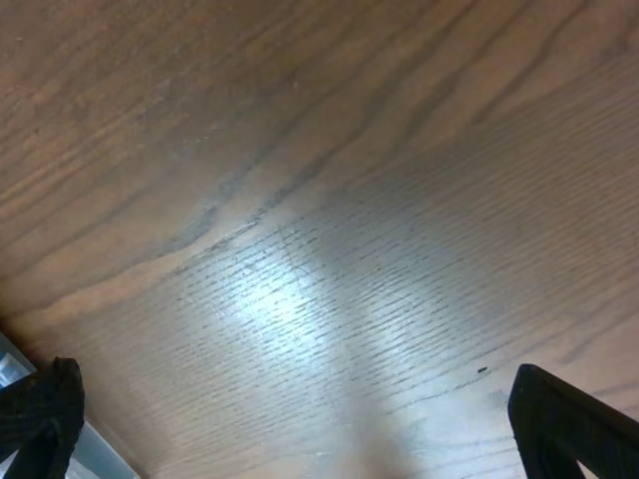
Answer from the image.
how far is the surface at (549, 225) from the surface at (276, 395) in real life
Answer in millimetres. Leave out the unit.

201

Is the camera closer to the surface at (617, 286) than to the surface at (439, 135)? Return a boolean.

false

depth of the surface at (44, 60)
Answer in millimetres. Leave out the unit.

196

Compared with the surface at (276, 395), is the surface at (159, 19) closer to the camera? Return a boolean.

true

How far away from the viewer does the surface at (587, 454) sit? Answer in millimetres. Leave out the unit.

73

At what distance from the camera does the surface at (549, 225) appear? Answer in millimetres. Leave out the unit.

249

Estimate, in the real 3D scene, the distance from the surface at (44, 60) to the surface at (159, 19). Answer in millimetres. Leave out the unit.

60

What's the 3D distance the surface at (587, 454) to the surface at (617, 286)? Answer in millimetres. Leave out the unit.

239

